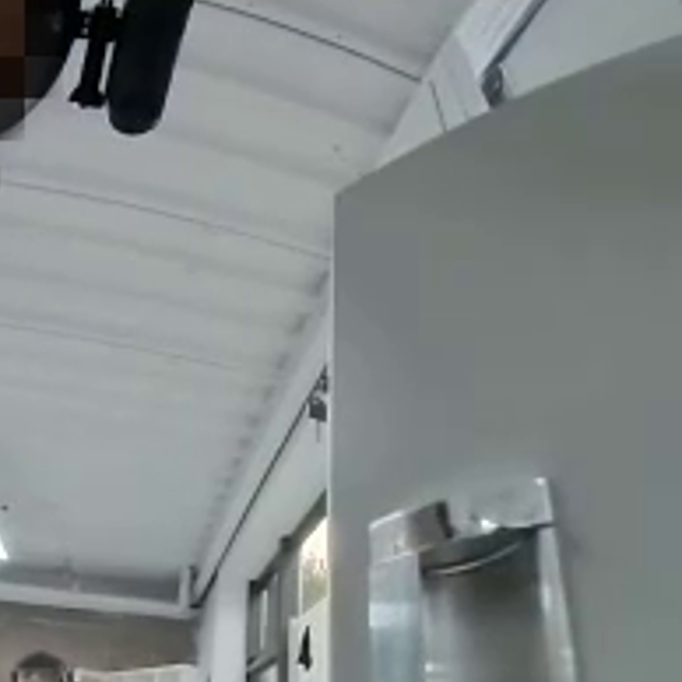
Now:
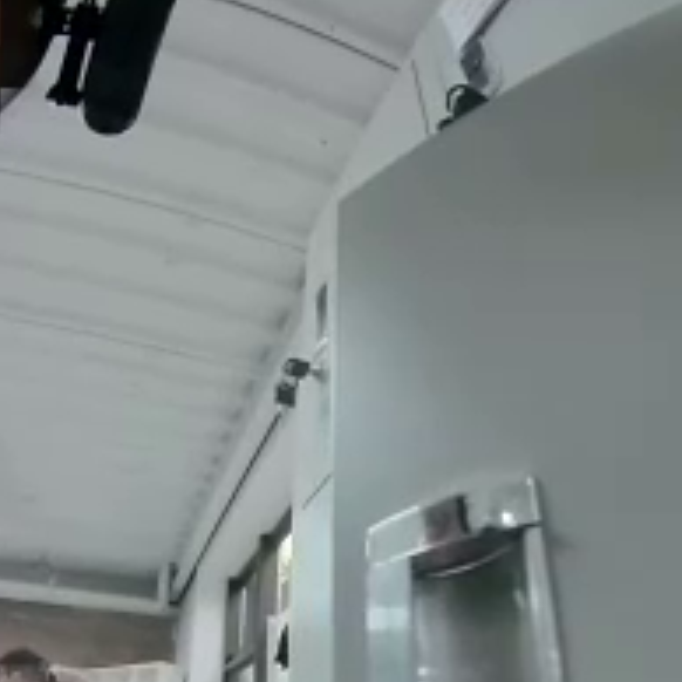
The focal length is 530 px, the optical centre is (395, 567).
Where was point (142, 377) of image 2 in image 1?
[162, 384]
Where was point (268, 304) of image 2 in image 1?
[287, 310]
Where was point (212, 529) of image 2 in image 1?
[233, 531]
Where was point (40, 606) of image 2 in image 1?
[63, 611]
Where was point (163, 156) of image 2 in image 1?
[180, 168]
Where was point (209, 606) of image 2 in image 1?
[230, 608]
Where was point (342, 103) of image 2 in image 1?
[360, 113]
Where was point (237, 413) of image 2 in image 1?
[256, 417]
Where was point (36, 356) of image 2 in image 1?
[57, 366]
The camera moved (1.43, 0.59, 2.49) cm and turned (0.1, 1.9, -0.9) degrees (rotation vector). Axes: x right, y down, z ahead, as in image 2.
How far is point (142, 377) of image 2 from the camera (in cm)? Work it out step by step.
Match in image 1: (162, 384)
Lens distortion: too large to triangulate
Depth ≈ 228.0 cm
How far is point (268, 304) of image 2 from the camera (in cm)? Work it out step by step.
Match in image 1: (287, 310)
Lens distortion: too large to triangulate
Depth ≈ 197.5 cm
